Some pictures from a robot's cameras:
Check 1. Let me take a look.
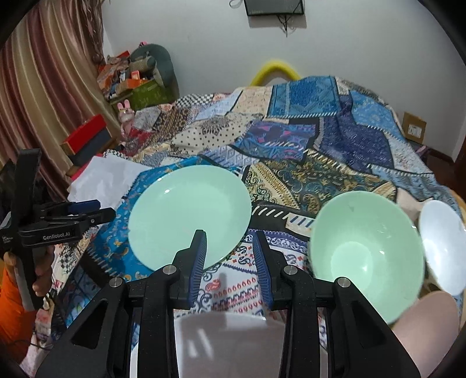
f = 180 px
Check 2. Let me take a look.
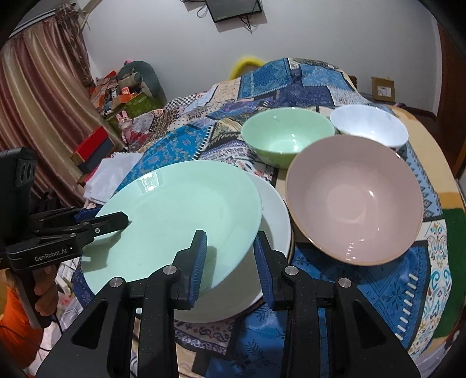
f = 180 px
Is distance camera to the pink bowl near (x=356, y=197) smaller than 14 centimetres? no
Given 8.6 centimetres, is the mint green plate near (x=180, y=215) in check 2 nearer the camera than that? no
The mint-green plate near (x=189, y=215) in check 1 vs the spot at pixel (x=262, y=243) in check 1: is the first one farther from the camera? yes
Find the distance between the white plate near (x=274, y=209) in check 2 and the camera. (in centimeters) 18.5
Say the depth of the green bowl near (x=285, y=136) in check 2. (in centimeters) 30.4
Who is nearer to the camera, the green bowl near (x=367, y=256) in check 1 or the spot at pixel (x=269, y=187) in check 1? green bowl near (x=367, y=256) in check 1
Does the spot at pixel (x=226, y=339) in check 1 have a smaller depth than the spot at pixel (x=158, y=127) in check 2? yes
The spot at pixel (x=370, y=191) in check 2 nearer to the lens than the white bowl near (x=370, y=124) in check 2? yes
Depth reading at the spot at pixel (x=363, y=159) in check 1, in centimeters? 29.5
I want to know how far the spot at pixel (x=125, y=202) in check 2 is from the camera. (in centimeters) 18.9
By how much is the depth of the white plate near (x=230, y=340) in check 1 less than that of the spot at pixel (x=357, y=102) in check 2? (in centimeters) 24.7
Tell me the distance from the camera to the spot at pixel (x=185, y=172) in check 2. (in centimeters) 20.0
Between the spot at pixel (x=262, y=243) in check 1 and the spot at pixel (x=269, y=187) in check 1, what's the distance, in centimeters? 15.0
